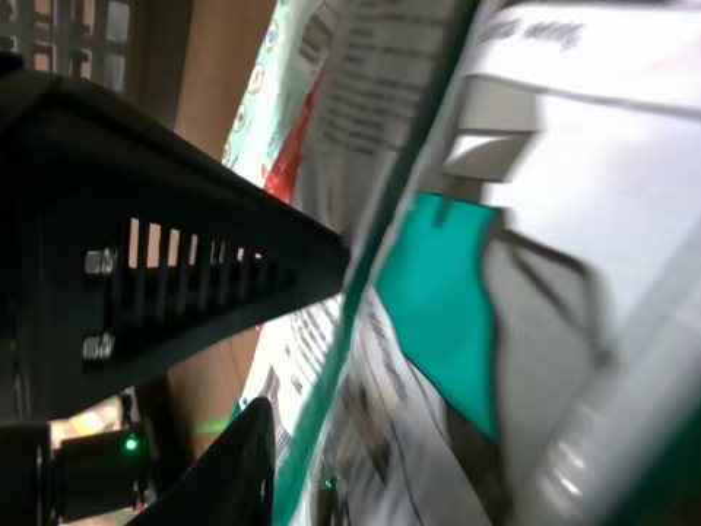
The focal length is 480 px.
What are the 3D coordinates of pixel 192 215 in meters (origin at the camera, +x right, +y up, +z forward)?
(-0.033, 0.010, 0.099)

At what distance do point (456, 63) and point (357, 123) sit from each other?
1.36 inches

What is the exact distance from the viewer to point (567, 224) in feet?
0.275

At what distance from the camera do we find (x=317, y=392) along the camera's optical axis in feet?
0.470

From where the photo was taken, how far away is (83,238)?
0.084 metres

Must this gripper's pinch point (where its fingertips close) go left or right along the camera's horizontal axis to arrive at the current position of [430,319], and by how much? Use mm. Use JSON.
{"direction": "right", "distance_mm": 18}

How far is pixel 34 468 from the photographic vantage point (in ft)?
1.154

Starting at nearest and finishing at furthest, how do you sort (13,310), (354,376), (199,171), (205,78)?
1. (13,310)
2. (199,171)
3. (354,376)
4. (205,78)

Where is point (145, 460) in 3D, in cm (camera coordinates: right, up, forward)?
(-16.5, -15.9, 37.6)

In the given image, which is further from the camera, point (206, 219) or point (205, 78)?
point (205, 78)

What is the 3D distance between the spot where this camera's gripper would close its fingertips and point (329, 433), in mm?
44

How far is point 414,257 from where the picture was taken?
0.353 ft

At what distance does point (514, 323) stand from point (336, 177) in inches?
2.72

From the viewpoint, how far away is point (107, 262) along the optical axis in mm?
91

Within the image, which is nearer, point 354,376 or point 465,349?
point 465,349

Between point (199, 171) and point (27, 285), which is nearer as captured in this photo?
point (27, 285)

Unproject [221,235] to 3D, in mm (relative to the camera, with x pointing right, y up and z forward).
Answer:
(-29, 6, 106)

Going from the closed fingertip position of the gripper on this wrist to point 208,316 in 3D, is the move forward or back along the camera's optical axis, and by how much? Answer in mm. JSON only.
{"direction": "forward", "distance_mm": 20}

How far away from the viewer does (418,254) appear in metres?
0.106

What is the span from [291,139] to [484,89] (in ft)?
0.273

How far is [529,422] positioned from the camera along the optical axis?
0.266 ft

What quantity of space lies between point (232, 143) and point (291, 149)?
6.6 cm

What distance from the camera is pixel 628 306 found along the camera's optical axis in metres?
0.069

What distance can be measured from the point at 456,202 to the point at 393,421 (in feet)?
0.174

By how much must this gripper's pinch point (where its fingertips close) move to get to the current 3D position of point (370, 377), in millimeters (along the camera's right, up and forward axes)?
(6, 5, 26)

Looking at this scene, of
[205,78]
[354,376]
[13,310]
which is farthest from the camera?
[205,78]

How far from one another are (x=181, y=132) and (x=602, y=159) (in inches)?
14.64
